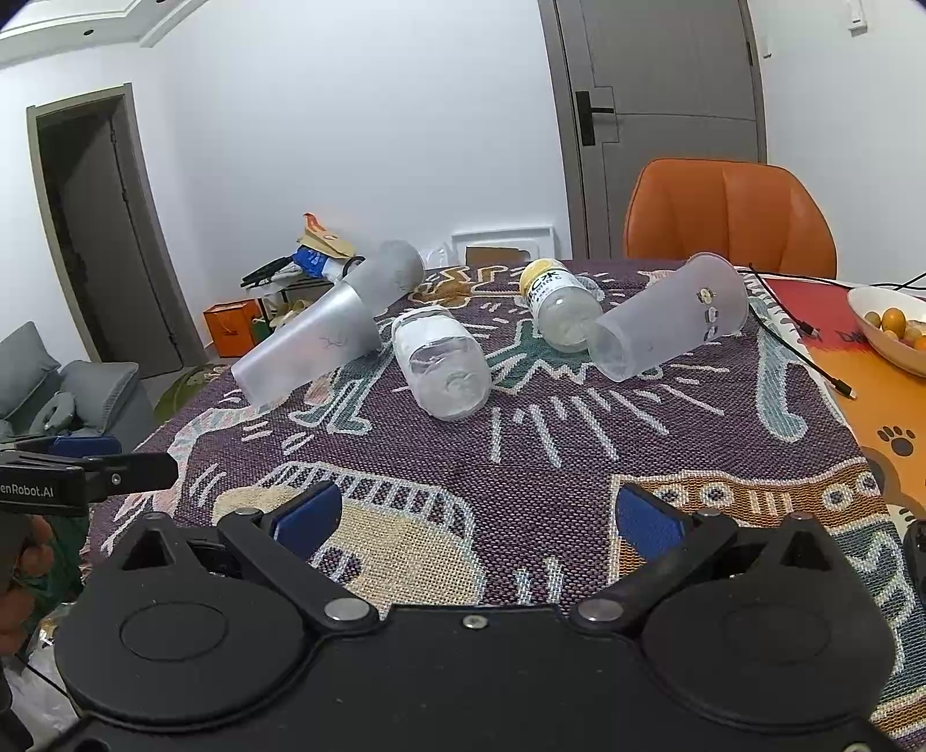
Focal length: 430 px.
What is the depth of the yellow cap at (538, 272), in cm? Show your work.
Real size ≈ 5.0 cm
Opposite edges: (519, 286), (556, 260)
Size in pixels = √((556 - 519)² + (286 - 260)²) = 45 px
Depth = focal length × real size / size in pixels = 430 × 5.0 / 45 = 47.8 cm
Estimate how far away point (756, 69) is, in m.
1.088
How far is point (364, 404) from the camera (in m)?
0.384
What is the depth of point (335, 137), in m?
1.732
